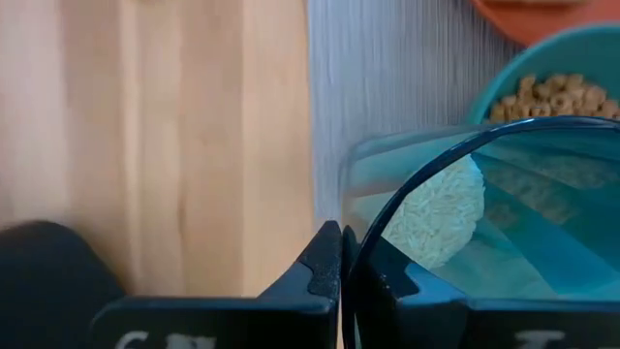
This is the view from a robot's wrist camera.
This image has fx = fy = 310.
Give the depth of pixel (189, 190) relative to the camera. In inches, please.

10.2

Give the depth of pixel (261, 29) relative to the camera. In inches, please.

9.6

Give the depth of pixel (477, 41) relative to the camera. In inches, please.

9.6

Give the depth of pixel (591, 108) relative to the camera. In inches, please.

8.3

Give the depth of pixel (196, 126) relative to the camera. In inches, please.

10.0

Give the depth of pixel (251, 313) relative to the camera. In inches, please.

1.4

